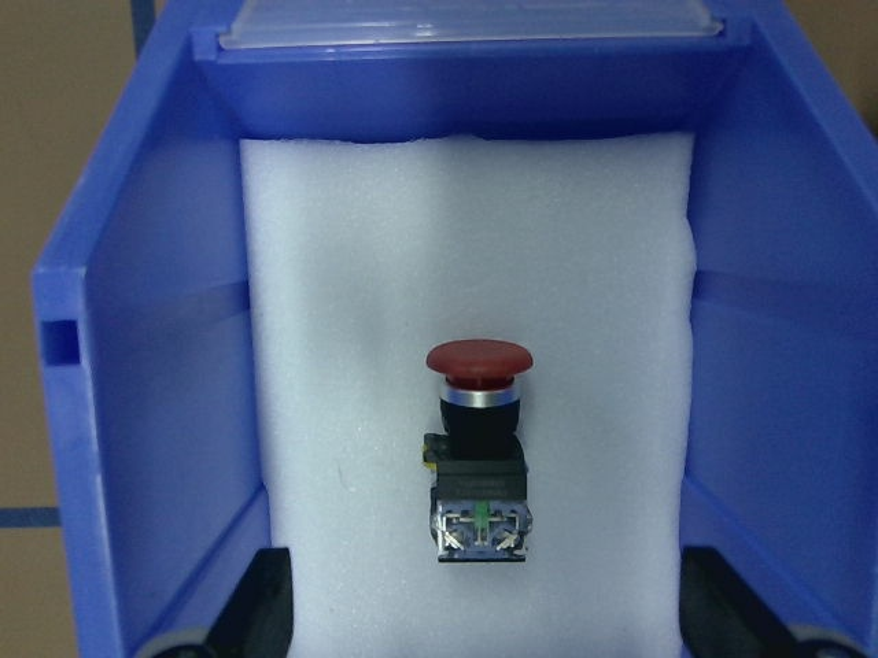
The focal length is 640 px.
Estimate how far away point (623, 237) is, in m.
0.24
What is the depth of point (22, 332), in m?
0.28
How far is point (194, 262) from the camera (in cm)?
20.1
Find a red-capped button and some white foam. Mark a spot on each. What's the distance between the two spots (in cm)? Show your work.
Red-capped button: pixel (483, 363), depth ~ 21.5 cm
White foam: pixel (391, 250), depth ~ 24.5 cm
Gap across the image ~ 5.4 cm
Depth gap = 24.5 - 21.5 = 3.0 cm
Straight-line distance = sqrt(gap across the image**2 + depth gap**2) = sqrt(5.4**2 + 3.0**2) = 6.2 cm
